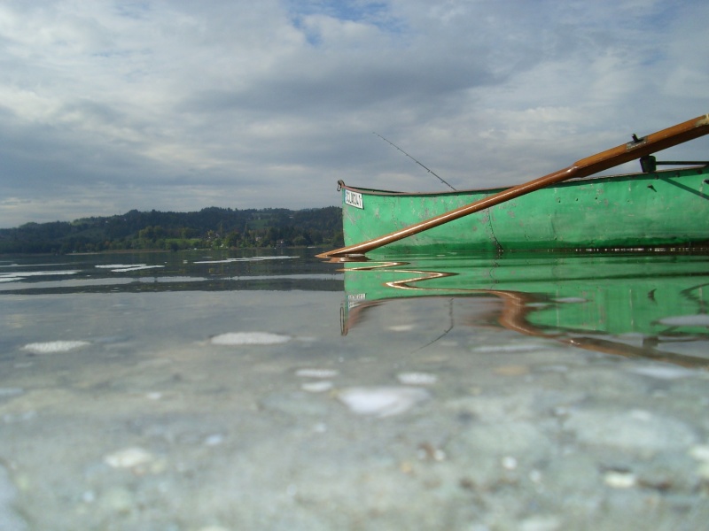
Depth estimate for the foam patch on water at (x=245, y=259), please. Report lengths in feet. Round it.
Its depth is about 9 ft.

